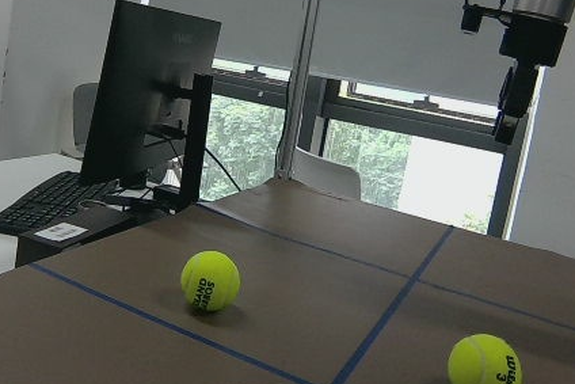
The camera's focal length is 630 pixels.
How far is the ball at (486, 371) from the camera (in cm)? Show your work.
Physical span: about 6.7 cm
Opposite edges: (448, 371), (521, 371)
Span in the image = 521 - 448 = 73 px
Depth = focal length * physical span / span in the image = 630 * 6.7 / 73 = 57.8 cm
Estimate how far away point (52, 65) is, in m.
2.538
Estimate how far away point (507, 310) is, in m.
0.891
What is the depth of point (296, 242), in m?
1.035
